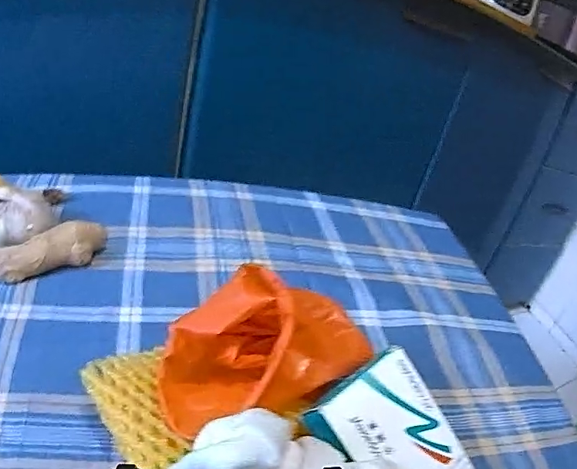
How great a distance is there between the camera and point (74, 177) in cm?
38.6

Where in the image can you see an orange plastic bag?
[252,352]

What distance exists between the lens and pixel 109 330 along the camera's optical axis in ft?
0.81

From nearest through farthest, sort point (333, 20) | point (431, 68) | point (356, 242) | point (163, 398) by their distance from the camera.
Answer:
point (163, 398)
point (356, 242)
point (333, 20)
point (431, 68)

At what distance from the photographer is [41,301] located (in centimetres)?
25.3

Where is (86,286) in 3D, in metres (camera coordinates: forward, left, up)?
(0.273, 0.123, -0.028)

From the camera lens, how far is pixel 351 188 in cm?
80.6

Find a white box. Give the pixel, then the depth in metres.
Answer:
[399,436], 0.176 metres

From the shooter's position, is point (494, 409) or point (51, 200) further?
point (51, 200)

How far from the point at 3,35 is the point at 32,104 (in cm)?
9.5

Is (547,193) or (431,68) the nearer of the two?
(431,68)

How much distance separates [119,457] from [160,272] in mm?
139

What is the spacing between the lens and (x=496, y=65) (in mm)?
786

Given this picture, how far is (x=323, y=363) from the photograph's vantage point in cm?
18.4

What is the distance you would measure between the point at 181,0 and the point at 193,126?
0.571ft

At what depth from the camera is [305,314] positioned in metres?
0.19

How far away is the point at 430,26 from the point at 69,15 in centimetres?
51.0

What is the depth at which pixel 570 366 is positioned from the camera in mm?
1287

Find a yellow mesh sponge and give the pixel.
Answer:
(129, 413)

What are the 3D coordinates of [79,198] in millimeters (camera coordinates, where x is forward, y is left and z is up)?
(357, 164, 35)
